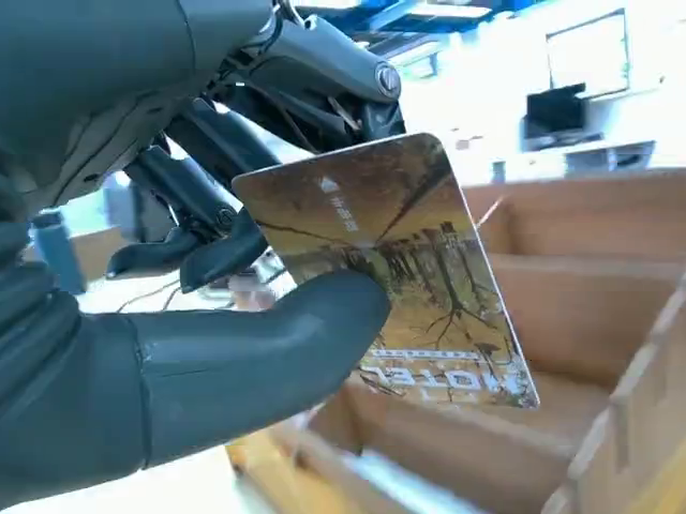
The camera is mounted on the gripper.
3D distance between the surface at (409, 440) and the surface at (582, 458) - 6.7 centimeters.
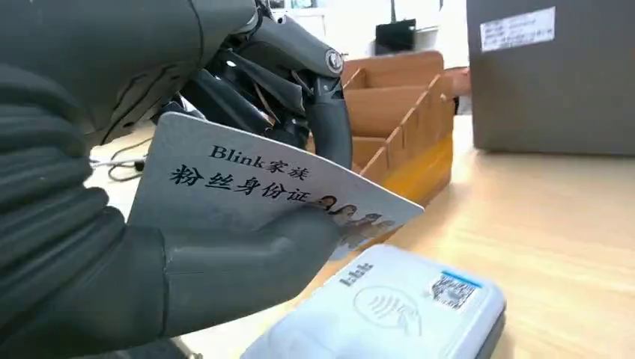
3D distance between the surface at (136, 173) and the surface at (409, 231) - 50.6 centimeters.
